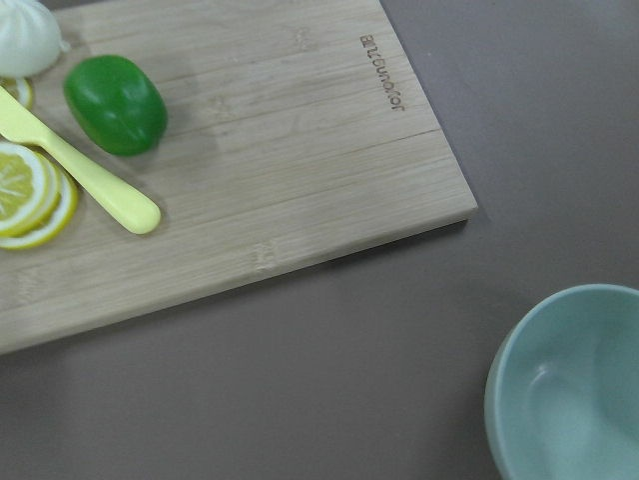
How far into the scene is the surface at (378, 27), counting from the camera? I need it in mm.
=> 353 millimetres
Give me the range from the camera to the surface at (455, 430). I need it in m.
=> 0.27 metres
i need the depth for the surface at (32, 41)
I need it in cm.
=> 30 centimetres
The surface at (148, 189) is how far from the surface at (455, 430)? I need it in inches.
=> 9 inches
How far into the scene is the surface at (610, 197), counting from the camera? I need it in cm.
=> 34 centimetres
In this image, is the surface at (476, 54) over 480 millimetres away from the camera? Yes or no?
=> no
